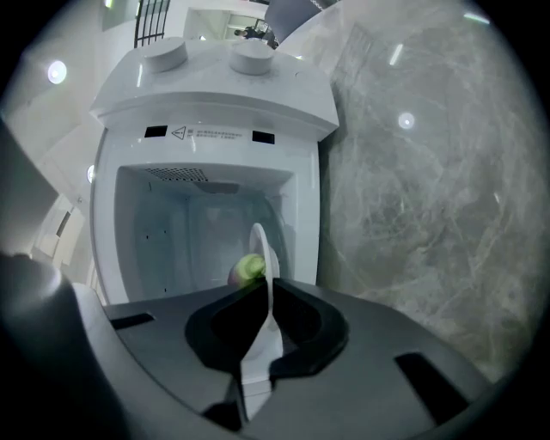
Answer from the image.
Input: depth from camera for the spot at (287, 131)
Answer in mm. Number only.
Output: 124
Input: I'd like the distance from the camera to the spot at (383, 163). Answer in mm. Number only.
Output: 89
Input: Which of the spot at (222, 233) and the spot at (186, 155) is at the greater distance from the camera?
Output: spot at (222, 233)
